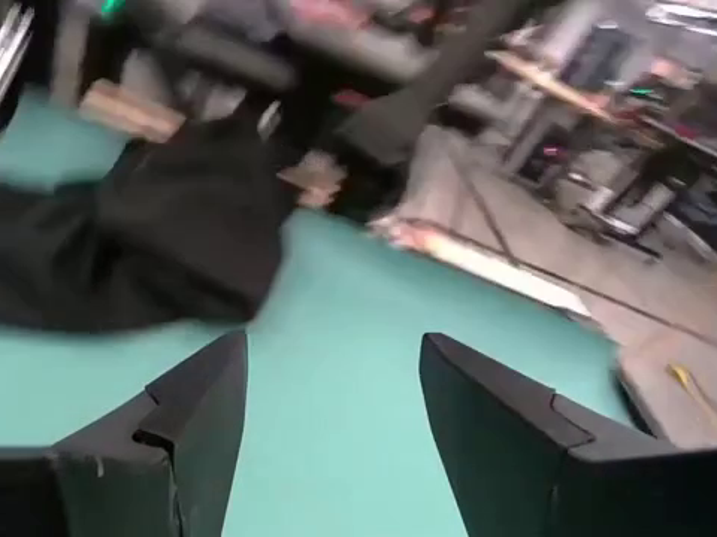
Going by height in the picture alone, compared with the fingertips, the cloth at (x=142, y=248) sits higher.
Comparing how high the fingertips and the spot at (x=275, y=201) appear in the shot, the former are lower.
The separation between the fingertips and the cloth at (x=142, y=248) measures 34.3 centimetres.
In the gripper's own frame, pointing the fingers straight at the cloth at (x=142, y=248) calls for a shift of 14.1 centimetres to the left and 7.4 centimetres down.
